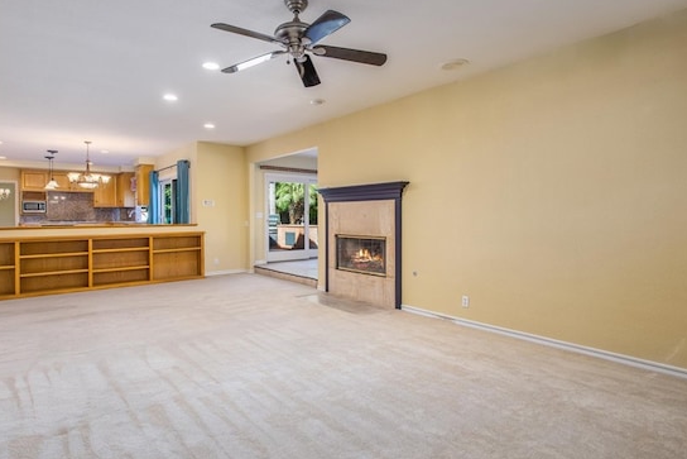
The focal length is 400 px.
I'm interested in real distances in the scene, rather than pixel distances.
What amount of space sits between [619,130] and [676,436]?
7.28 ft

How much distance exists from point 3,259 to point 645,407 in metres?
7.65

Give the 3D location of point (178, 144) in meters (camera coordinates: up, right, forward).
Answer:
(1.76, -3.43, 8.10)

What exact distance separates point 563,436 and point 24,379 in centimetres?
357

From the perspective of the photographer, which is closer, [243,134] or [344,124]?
[344,124]

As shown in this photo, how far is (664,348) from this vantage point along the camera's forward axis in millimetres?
3085

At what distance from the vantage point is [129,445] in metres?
2.04

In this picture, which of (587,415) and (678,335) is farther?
(678,335)

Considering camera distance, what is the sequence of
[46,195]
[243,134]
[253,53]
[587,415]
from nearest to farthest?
[587,415]
[253,53]
[243,134]
[46,195]

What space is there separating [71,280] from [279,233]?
4275 mm

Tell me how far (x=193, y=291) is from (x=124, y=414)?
402cm

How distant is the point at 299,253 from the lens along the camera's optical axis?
9578 millimetres

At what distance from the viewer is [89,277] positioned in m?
6.35

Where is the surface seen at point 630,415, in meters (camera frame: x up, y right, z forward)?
(-1.11, 1.71, 2.44)

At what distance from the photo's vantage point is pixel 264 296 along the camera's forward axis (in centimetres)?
581

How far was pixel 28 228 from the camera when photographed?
5.96 m

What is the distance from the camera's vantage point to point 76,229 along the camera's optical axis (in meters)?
6.26

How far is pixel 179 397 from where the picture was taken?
8.50ft

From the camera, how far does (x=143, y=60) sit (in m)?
3.65

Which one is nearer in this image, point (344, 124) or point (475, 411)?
point (475, 411)

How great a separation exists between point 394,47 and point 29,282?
20.7 ft

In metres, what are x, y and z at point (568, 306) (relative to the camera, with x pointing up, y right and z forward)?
(-0.68, 1.99, 3.58)

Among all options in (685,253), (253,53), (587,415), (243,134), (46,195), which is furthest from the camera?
(46,195)
